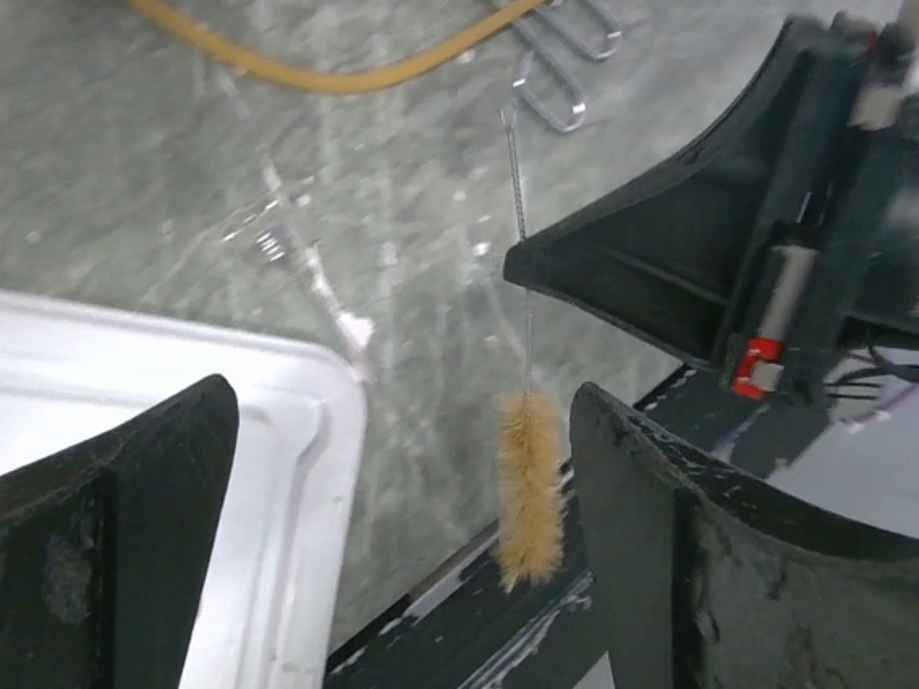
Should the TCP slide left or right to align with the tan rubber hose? left
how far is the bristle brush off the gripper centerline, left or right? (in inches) 1.8in to the right
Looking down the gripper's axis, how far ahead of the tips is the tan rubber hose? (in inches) 7.6in
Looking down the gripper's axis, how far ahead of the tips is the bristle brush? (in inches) 2.2in
